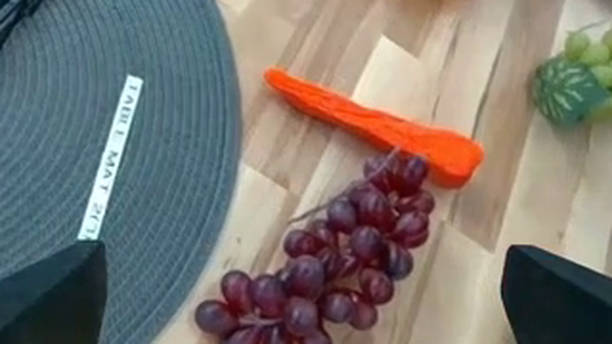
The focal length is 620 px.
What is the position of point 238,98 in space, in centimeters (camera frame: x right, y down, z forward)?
(-4.1, -4.4, 36.9)

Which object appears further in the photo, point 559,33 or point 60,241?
point 559,33

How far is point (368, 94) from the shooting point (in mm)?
415

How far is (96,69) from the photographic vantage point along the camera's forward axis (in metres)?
0.336

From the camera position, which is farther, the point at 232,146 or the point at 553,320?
the point at 232,146

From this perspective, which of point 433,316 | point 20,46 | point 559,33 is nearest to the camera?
point 20,46

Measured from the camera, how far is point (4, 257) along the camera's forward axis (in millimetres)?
285

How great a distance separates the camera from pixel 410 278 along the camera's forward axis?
0.381 metres

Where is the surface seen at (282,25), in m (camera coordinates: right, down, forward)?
(-0.016, -0.096, 0.403)

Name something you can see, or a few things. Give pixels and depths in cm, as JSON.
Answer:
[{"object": "grey mat", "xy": [29, 161], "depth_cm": 30.4}]

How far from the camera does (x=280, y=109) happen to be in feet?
1.249

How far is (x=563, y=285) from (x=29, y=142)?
0.280 meters

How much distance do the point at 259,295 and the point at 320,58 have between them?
173 mm

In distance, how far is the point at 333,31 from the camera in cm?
42.0

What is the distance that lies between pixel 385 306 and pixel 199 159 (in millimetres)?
138

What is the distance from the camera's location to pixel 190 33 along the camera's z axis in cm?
36.9

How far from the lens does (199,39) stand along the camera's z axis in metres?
0.371
